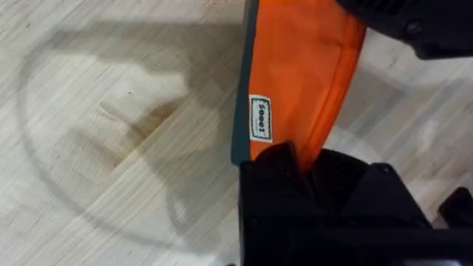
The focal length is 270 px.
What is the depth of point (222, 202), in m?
0.261
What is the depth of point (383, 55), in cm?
28.7
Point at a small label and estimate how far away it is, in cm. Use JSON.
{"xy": [260, 103], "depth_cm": 20.1}
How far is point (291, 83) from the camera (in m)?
0.197
